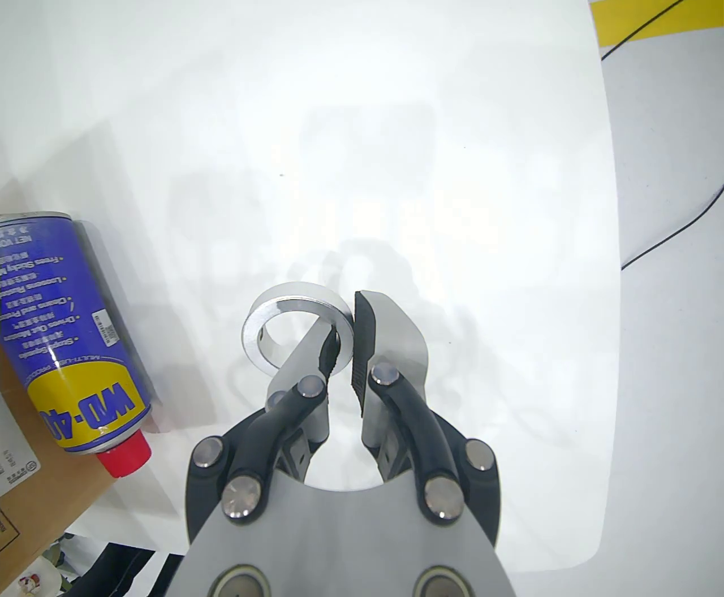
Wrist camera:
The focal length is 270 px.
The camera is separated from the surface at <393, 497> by 6.4 cm.
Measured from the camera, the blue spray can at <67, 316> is 16.7 cm away.
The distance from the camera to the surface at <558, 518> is 19.8 cm.
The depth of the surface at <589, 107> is 12.0 cm.
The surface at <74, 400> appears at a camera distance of 17.2 cm.
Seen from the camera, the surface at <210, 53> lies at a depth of 13.9 cm.
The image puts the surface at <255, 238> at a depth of 17.1 cm.
